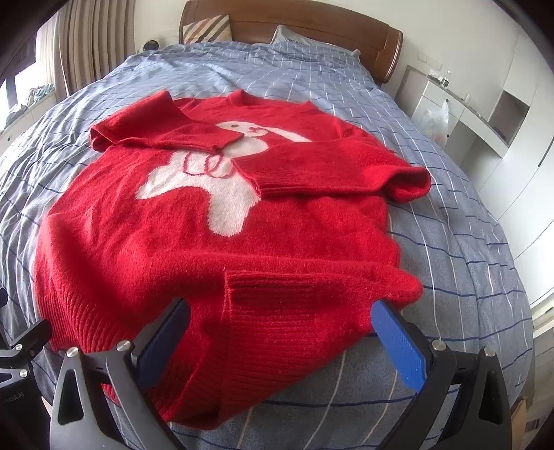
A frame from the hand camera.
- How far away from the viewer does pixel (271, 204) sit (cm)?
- approximately 16.8 cm
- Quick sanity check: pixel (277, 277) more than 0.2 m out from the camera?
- no
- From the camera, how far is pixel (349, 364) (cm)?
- approximately 11.6 cm
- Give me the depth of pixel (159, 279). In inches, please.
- approximately 4.4 in
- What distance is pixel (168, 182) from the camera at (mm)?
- approximately 169 mm
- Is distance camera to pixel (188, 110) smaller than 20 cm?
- no
